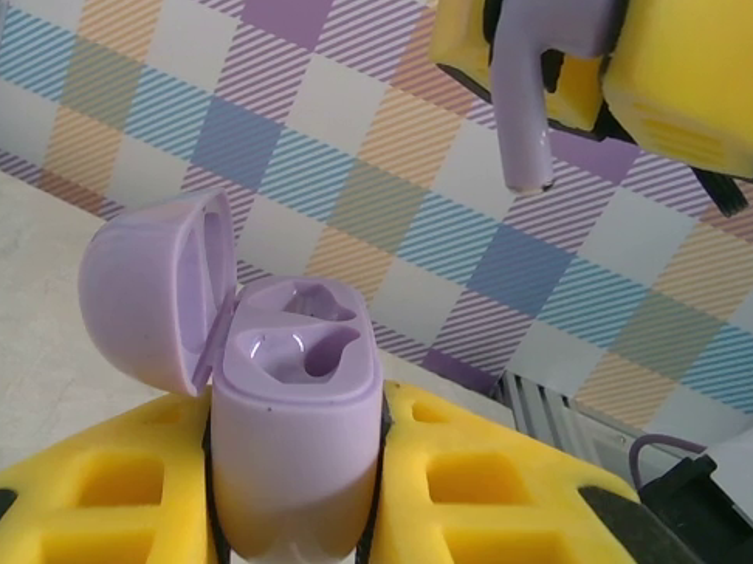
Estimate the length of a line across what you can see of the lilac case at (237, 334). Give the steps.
Real span ≈ 4.5 cm
Edge pixels: (152, 208), (365, 522)
Span in pixels = √((365 - 152)² + (522 - 208)²) = 379 px
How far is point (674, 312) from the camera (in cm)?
66.3
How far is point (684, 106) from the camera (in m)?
0.071
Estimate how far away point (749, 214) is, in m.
0.619
